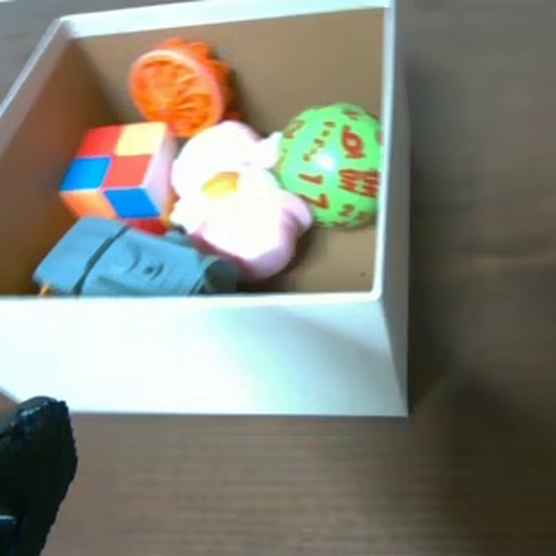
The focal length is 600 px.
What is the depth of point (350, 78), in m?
0.341
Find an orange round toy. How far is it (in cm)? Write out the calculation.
Pixel: (180, 80)
Edge pixels: (141, 113), (220, 63)
Span in the image = sqrt((220 - 141)^2 + (113 - 63)^2) = 93 px
True span: about 5.3 cm
Distance = focal length * true span / span in the image = 600 * 5.3 / 93 = 34.2 cm
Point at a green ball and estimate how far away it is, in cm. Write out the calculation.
Pixel: (331, 137)
Edge pixels: (325, 227), (330, 105)
Span in the image = sqrt((330 - 325)^2 + (227 - 105)^2) = 122 px
True span: about 6.1 cm
Distance = focal length * true span / span in the image = 600 * 6.1 / 122 = 30.0 cm
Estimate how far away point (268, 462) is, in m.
0.262
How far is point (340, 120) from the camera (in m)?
0.293
